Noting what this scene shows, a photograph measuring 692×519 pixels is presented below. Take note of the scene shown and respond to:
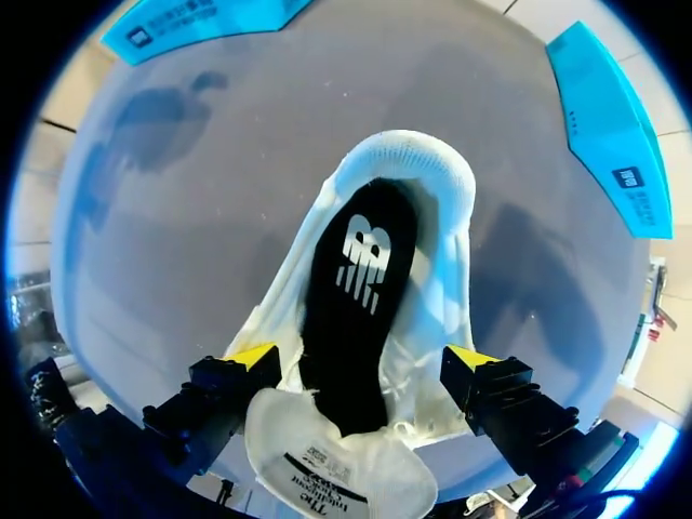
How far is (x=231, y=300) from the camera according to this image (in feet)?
0.567

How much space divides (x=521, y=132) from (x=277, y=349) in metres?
0.307

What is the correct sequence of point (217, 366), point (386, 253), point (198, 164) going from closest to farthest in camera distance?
point (217, 366), point (386, 253), point (198, 164)

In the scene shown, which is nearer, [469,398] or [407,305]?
[469,398]

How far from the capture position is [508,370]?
0.064m

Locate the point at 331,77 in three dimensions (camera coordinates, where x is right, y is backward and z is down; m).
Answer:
(-0.028, -0.159, -0.179)

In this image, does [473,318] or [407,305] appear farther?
[473,318]

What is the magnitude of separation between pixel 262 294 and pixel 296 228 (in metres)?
0.062

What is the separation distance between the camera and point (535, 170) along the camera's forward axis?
0.185 m

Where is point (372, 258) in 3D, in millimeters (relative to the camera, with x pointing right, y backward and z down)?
(7, -136, -4)

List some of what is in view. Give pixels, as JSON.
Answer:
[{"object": "shoe", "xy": [431, 216]}, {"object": "white tongue", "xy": [330, 458]}]

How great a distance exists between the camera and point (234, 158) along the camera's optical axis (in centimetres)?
16.1

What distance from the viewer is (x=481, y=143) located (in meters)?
0.177

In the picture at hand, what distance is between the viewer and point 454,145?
0.175 m

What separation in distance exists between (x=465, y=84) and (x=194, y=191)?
0.973 ft

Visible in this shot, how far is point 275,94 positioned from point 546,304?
1.205 feet

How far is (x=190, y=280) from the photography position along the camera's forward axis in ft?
0.550

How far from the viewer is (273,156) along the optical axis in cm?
16.4
